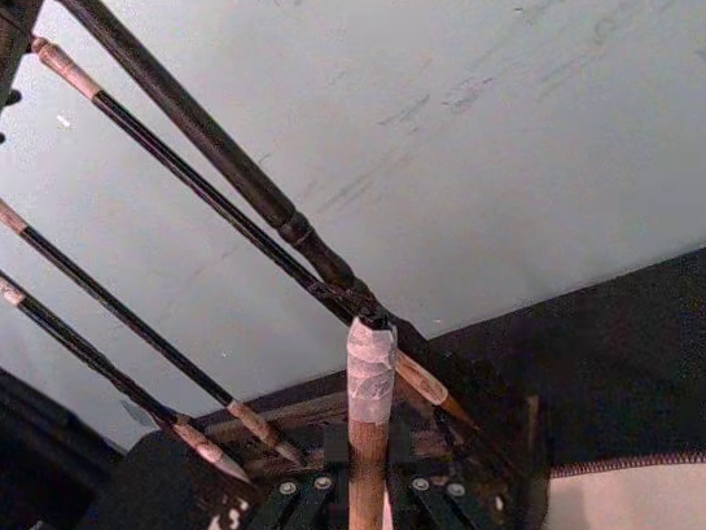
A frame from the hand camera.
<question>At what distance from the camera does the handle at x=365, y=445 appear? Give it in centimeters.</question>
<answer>The handle at x=365, y=445 sits about 14.5 cm away.</answer>
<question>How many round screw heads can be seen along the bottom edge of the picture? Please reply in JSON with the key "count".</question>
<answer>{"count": 4}</answer>
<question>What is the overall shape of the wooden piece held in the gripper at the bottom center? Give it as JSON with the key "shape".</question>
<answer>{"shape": "cylindrical"}</answer>
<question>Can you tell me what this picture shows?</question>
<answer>A gripper holds a wooden stick with a whitish wrapped end, in front of several dark rods with light-colored sections leaning by a pale, scuffed wall.</answer>
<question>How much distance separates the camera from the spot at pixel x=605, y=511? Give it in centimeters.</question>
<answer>Maybe 24.9 cm.</answer>
